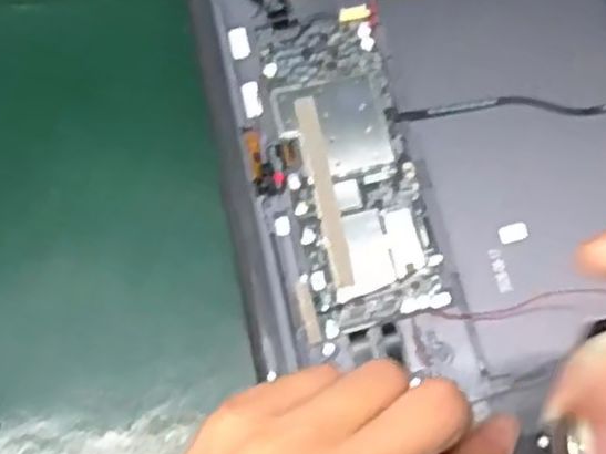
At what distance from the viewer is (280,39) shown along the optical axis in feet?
1.024

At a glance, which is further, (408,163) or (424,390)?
(408,163)

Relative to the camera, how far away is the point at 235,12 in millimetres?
317

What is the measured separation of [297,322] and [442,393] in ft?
0.238

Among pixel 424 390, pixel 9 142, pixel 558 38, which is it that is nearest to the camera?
pixel 424 390

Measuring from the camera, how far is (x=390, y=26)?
1.015 feet

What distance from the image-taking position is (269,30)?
1.027ft

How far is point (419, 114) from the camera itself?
0.297 meters

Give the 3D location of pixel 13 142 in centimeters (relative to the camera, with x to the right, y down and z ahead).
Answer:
(-12.0, -3.7, 36.6)

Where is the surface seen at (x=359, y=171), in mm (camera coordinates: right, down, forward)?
(21, -21, 291)

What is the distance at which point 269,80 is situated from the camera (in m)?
0.307

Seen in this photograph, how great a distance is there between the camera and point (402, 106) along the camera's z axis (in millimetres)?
298

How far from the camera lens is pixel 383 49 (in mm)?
306

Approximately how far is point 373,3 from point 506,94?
0.212 ft

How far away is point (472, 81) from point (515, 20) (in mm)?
33

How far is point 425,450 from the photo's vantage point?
0.701 ft

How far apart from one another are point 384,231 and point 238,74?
8.4cm

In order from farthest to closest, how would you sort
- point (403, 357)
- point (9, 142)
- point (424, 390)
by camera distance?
point (9, 142) → point (403, 357) → point (424, 390)

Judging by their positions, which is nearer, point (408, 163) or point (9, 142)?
point (408, 163)

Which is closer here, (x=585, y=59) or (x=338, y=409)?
(x=338, y=409)

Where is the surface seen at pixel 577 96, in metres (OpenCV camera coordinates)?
(0.107, -0.051, 0.295)

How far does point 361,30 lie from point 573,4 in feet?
0.285

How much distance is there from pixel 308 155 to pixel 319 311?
0.058 meters
